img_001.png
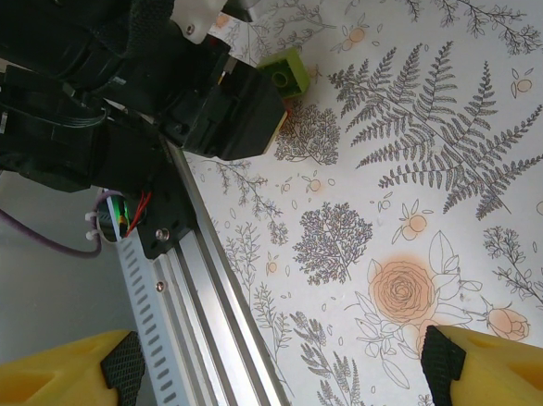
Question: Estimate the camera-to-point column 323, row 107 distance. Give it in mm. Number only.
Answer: 286

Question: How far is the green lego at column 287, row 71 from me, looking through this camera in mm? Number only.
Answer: 279

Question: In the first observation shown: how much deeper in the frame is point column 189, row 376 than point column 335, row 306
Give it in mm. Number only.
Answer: 66

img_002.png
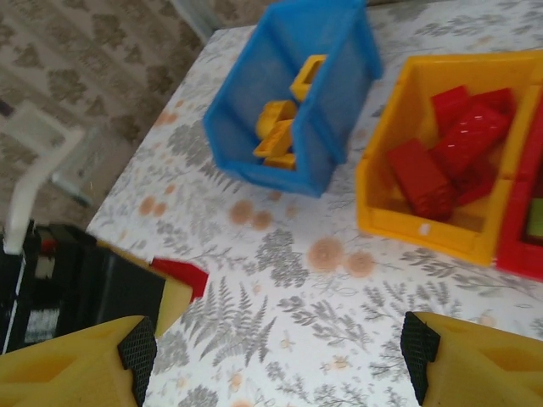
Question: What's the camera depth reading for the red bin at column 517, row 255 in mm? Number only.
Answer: 246

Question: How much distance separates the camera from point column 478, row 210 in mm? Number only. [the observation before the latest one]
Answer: 208

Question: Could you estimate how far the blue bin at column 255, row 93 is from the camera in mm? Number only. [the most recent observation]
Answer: 461

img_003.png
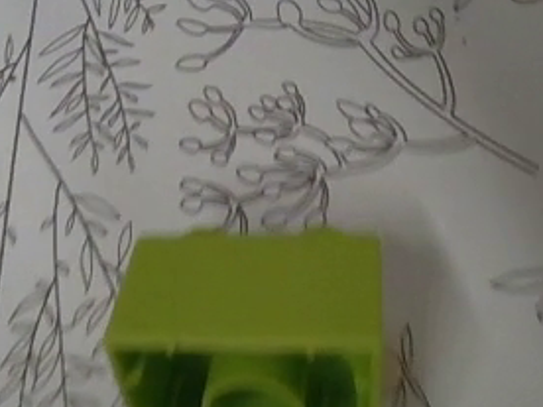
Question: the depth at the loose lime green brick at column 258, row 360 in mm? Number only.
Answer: 89

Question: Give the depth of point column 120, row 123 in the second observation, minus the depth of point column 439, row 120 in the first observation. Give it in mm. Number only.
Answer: 492

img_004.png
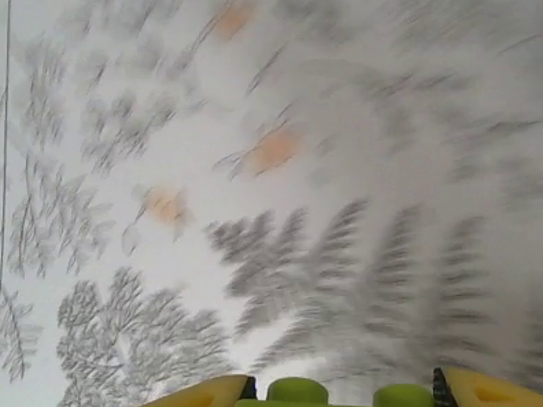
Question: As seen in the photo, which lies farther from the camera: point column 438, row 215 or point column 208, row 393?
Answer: point column 438, row 215

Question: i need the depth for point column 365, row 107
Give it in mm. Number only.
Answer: 189

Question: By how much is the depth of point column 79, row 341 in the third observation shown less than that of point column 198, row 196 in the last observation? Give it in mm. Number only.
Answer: 71

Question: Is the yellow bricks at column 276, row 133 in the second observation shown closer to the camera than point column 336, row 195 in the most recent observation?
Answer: No.

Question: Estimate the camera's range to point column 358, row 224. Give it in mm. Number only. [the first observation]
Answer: 250

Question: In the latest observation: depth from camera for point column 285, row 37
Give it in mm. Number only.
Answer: 204

